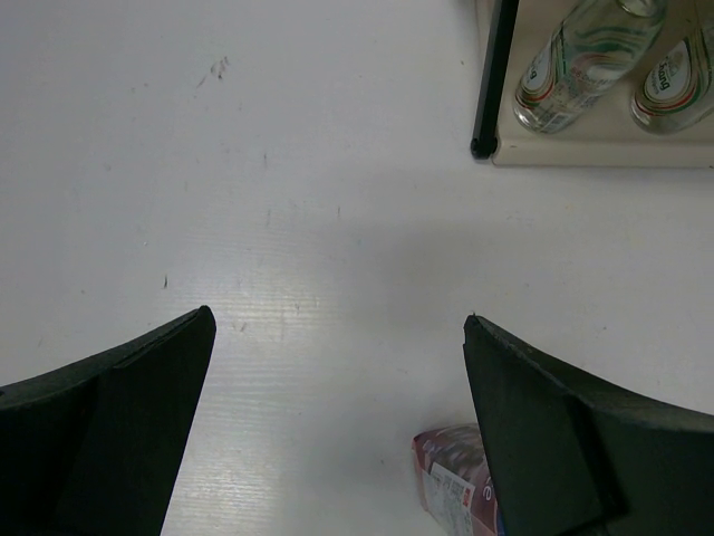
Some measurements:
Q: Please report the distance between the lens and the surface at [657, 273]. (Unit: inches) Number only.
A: 16.4
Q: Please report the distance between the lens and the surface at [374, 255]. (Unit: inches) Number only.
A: 15.8
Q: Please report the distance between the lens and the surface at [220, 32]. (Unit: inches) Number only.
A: 17.1
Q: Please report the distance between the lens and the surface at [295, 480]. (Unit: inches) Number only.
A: 14.1
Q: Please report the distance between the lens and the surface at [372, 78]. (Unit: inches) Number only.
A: 17.2
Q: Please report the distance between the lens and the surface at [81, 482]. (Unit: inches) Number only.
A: 3.1
